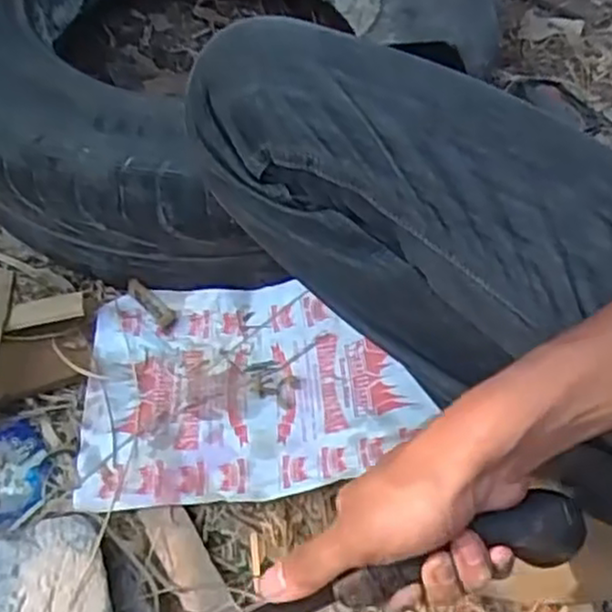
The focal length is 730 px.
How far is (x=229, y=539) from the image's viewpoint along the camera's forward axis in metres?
0.58

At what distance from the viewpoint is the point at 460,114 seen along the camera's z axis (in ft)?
1.30

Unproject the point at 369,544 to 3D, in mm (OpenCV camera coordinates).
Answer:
(29, 109, 346)

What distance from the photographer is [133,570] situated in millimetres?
569

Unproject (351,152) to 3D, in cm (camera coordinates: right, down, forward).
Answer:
(2.5, -8.2, 38.3)

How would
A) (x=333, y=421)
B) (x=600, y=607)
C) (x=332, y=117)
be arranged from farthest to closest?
(x=333, y=421), (x=600, y=607), (x=332, y=117)

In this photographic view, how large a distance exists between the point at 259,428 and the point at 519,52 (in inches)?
25.31

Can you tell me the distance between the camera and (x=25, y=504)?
604 millimetres

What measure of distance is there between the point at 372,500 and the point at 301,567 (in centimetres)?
5.1

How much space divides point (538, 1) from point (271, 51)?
77.7cm

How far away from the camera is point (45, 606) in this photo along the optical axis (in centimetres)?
50.6

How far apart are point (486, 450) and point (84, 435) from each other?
15.29 inches

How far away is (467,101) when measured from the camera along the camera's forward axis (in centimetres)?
40.7

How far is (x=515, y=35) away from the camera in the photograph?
38.05 inches

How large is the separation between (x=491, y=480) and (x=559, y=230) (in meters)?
0.14

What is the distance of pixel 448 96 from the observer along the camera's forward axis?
0.40m

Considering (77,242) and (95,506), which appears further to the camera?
(77,242)

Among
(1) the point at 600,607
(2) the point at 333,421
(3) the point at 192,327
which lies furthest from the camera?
(3) the point at 192,327

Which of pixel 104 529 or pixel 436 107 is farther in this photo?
pixel 104 529

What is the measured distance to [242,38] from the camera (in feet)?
1.31

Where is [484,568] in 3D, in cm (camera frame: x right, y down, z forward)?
(8.6, 12.5, 36.0)

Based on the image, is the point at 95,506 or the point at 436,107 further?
the point at 95,506

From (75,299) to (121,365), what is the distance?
73 mm
